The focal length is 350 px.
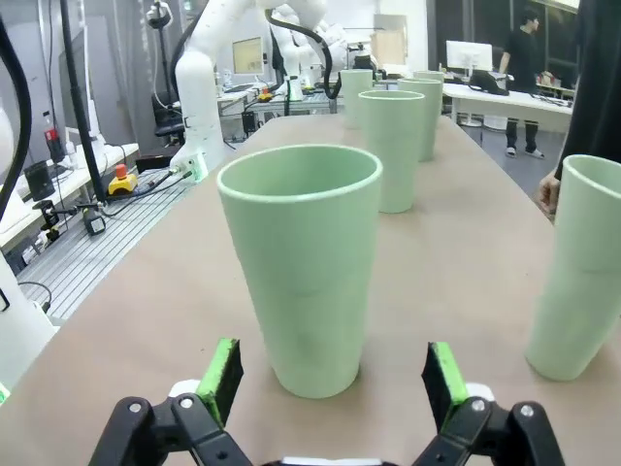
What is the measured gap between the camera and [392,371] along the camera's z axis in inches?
9.96

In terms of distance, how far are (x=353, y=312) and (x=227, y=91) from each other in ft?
11.08

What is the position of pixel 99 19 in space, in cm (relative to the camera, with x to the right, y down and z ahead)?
(-258.6, -277.1, 304.1)

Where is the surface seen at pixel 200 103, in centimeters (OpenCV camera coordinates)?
(-32.4, -42.0, 93.4)

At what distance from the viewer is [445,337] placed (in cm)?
27.6

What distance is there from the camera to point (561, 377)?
0.21 m

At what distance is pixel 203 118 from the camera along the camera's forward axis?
965 millimetres

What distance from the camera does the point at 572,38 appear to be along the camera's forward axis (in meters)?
3.81

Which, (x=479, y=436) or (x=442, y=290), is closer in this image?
(x=479, y=436)

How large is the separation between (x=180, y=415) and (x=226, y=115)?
2.96 meters

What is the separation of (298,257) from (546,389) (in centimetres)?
22.5

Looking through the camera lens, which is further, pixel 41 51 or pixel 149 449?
pixel 41 51

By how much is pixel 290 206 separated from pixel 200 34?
99.8 cm

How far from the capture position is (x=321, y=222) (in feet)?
0.49

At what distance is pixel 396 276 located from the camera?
1.168 ft

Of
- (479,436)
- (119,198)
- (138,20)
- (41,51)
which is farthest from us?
(138,20)

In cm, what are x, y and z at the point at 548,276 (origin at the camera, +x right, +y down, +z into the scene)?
(17.7, 2.3, 21.3)

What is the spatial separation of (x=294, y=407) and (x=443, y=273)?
0.700 feet

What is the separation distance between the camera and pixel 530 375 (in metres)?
0.23

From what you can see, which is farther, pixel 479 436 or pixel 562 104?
pixel 562 104

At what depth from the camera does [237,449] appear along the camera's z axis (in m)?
0.07

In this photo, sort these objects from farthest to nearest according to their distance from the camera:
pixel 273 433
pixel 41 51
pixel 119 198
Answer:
pixel 41 51, pixel 119 198, pixel 273 433

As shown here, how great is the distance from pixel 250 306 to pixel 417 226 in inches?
9.49
